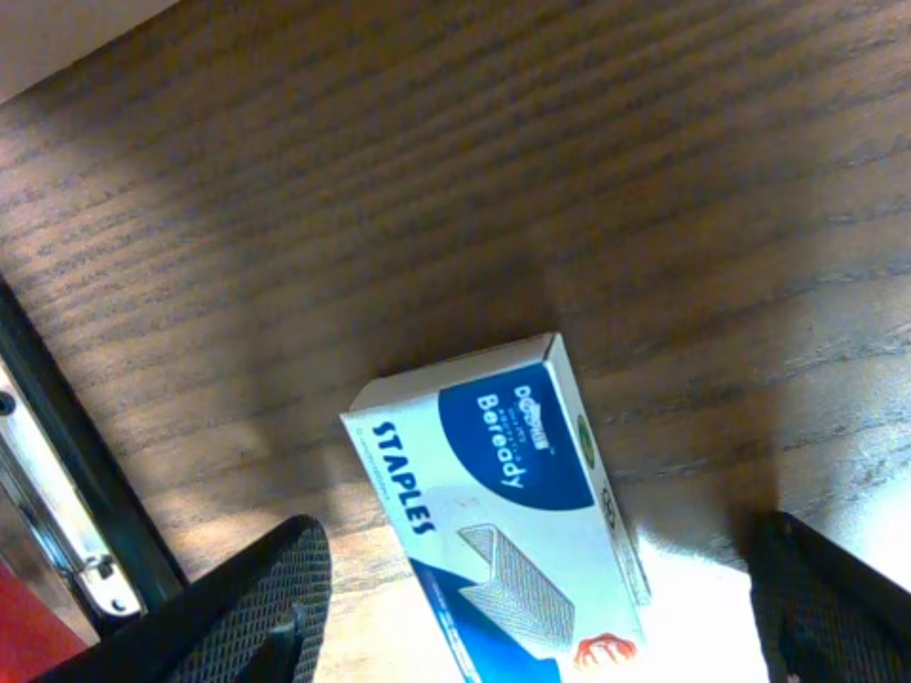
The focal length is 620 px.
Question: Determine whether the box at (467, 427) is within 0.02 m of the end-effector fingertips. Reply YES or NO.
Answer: NO

